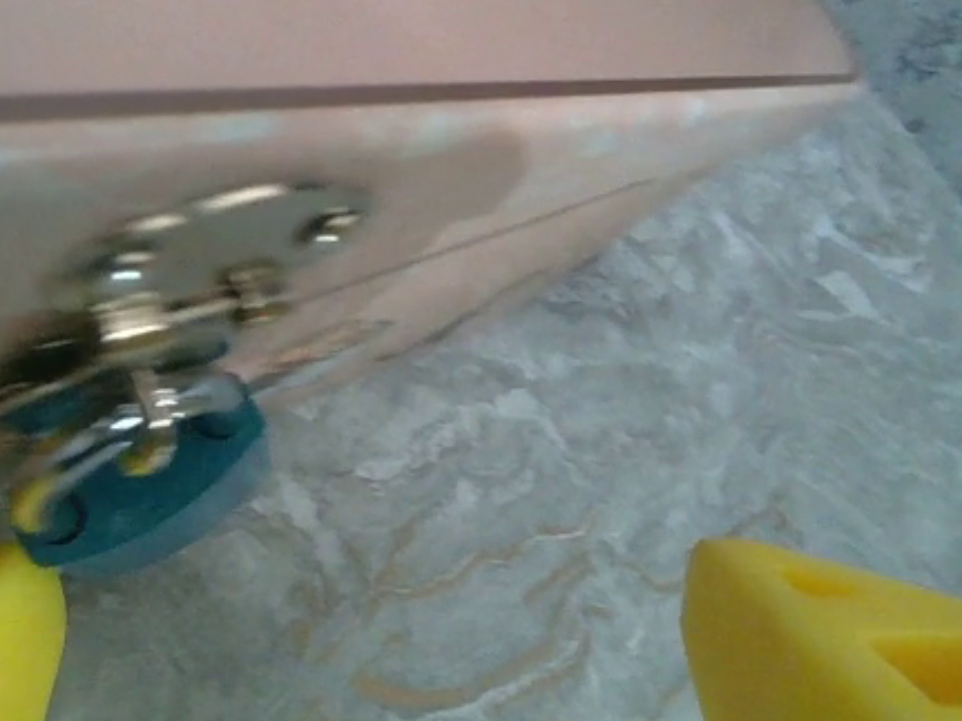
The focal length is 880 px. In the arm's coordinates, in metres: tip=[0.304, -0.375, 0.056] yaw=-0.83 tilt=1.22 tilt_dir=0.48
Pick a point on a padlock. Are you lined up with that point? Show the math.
Padlock: at (139, 487)
Going straight down, the gripper lands at: (210, 669)
Error right in the picture ~ -0.026 m
Error up in the picture ~ 0.005 m
Picture right, in the arm's axes = (cos(yaw), sin(yaw)) = (cos(-0.83), sin(-0.83)) = (0.675, -0.738)
Picture up, in the arm's axes = (-sin(yaw), cos(yaw)) = (0.738, 0.675)
Move = error right * picture right + error up * picture up = -0.026 * (0.675, -0.738) + 0.005 * (0.738, 0.675) = (-0.014, 0.023) m
Target = tip + move = (0.304, -0.375) + (-0.014, 0.023) = (0.290, -0.352) m
Distance to move = sqrt((-0.014)**2 + 0.023**2) = 0.027 m
Lined up (within 0.02 m)? 0.027 >= 0.02, so no
